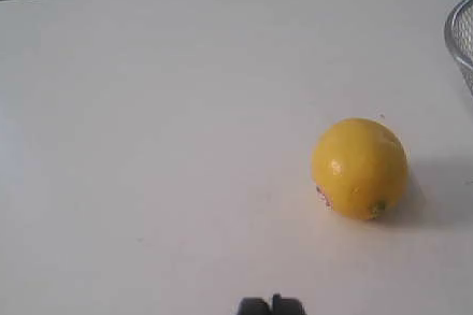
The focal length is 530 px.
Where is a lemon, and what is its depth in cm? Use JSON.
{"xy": [358, 157], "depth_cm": 29.1}
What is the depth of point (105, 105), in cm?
45.1
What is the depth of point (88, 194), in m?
0.362
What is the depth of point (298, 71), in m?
0.470
